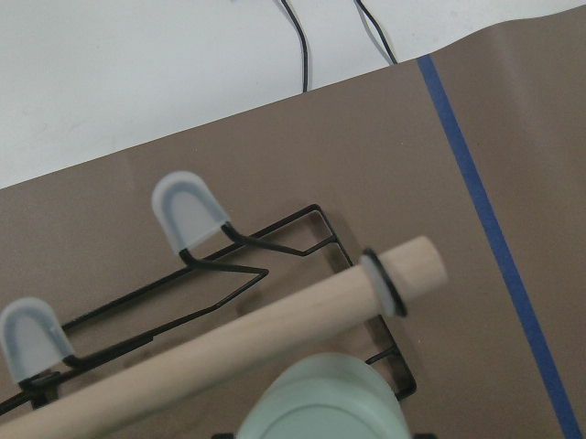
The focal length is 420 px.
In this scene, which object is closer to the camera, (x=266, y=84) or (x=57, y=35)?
(x=266, y=84)

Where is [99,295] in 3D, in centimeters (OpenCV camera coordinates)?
(-13.9, 5.4, 30.5)

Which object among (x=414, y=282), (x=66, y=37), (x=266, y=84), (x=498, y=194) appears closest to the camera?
(x=414, y=282)

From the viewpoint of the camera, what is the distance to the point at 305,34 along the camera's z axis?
17.51 inches

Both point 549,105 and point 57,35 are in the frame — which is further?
point 57,35

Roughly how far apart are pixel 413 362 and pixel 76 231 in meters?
0.26

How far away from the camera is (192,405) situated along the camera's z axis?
28.1 cm

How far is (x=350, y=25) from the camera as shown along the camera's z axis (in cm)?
44.1

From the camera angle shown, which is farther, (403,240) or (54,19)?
(54,19)

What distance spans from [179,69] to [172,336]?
0.959ft

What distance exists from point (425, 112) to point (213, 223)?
0.22 metres

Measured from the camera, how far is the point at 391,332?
0.913ft

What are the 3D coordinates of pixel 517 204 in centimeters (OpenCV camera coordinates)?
(15.0, -1.1, 28.4)

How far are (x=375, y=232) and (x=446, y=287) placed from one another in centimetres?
5.8

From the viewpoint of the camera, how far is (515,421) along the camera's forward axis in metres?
0.26

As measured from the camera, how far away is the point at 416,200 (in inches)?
11.50

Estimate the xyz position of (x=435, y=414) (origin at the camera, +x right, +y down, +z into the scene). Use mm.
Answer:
(89, 121, 265)

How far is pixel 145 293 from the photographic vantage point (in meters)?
0.30

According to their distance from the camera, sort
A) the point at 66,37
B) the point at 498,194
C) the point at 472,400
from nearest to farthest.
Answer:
the point at 472,400 → the point at 498,194 → the point at 66,37

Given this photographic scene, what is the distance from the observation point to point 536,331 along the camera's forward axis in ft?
0.88

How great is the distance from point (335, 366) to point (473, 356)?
133 mm

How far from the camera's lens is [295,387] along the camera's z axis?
0.16 metres

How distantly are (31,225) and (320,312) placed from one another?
29.7 centimetres
